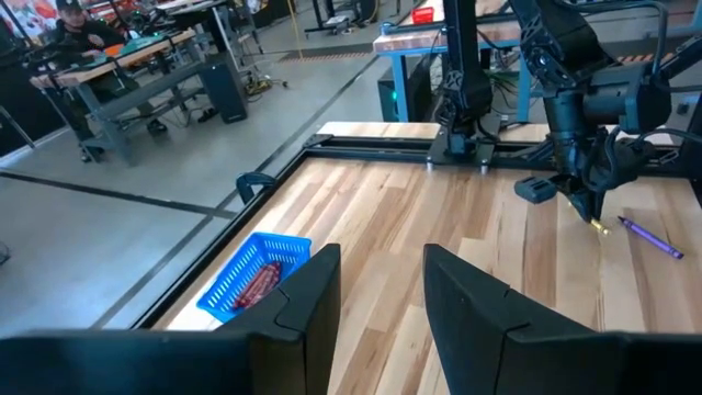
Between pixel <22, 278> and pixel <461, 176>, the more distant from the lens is pixel <22, 278>.
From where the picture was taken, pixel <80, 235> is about 2.49 meters away.
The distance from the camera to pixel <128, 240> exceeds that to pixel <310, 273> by 2.23 meters.
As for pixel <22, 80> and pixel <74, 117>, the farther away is pixel <22, 80>.
